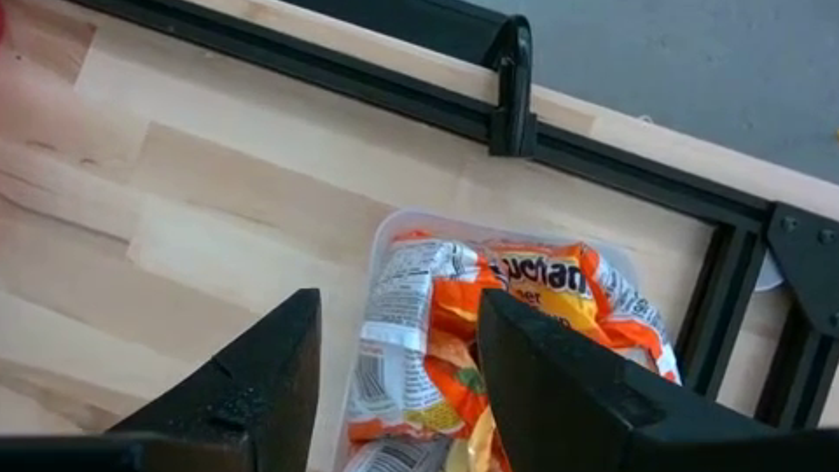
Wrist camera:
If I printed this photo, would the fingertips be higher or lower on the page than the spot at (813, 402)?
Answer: higher
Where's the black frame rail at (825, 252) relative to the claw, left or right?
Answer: right
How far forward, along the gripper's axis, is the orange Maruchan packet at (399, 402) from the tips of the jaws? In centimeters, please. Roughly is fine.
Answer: 10 centimeters
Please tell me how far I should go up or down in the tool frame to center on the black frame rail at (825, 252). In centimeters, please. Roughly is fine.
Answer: 7 centimeters down
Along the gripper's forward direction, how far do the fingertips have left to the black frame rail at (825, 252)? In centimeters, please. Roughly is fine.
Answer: 19 centimeters
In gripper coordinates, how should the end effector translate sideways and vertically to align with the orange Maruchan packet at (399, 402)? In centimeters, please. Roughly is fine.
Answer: 1 centimeter right; 10 centimeters down
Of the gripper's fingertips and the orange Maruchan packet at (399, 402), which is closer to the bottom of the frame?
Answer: the orange Maruchan packet at (399, 402)
